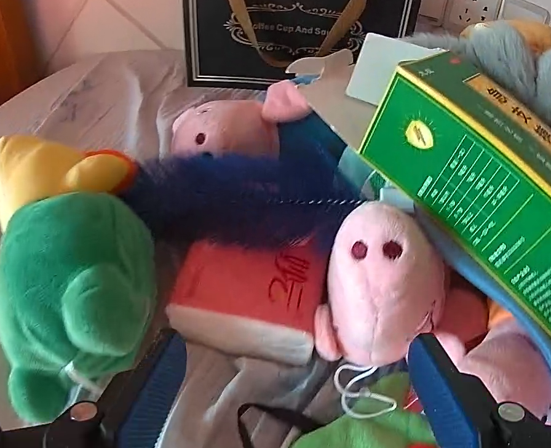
Operator: The spot at pixel x=63, y=346 is how far from the camera?
A: 16.1 centimeters B: 9.3 centimeters
Robot: A: 16.1 centimeters
Operator: How far off is the spot at pixel x=246, y=446 from whoever took this picture?
A: 18.7 centimeters B: 9.7 centimeters
Robot: A: 18.7 centimeters
Operator: Tell me the distance from the camera to the spot at pixel x=457, y=404.
A: 15.7 centimeters B: 7.7 centimeters C: 22.4 centimeters D: 11.0 centimeters
Robot: B: 7.7 centimeters
